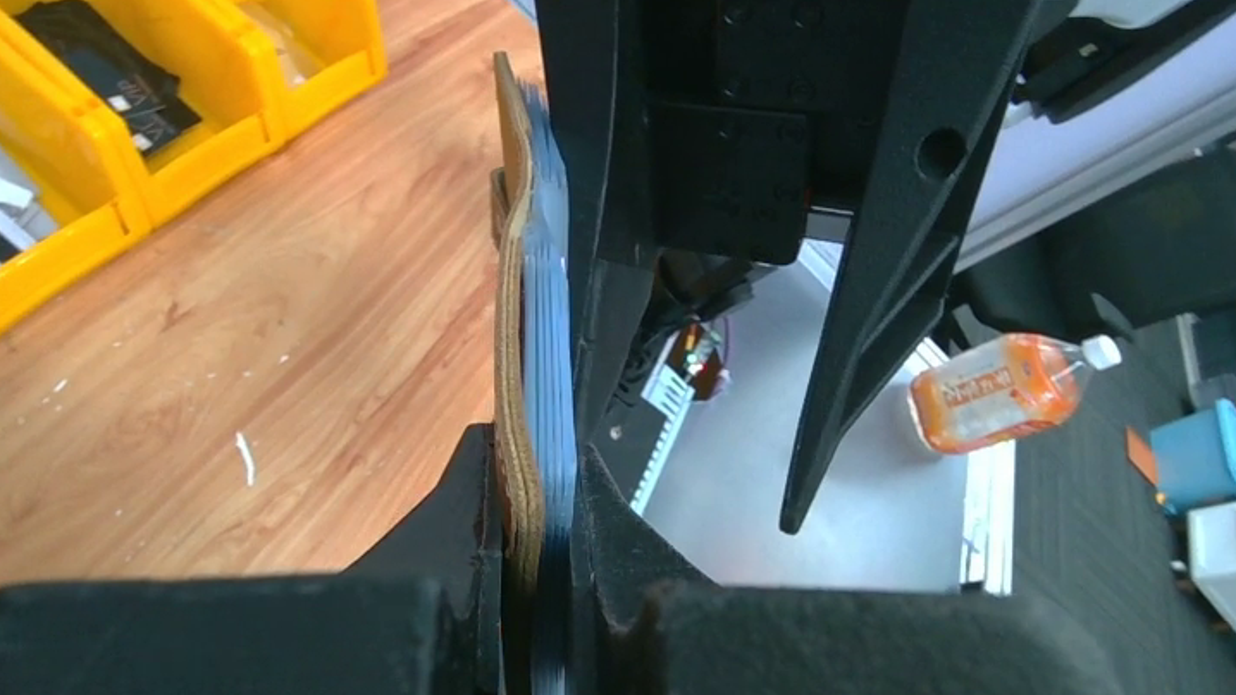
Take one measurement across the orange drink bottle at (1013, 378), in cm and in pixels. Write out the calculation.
True size ≈ 10.3 cm
Opposite edges: (1000, 338), (1032, 433)
Size in the image = sqrt((1032 - 1000)^2 + (433 - 338)^2) = 100 px
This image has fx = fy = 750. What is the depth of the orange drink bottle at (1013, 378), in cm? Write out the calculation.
Depth = focal length * true size / size in the image = 750 * 10.3 / 100 = 77.3 cm
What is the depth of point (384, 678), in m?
0.033
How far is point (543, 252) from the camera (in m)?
0.127
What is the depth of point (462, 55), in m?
0.701
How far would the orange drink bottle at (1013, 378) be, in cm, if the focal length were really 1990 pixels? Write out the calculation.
Depth = focal length * true size / size in the image = 1990 * 10.3 / 100 = 205.0 cm
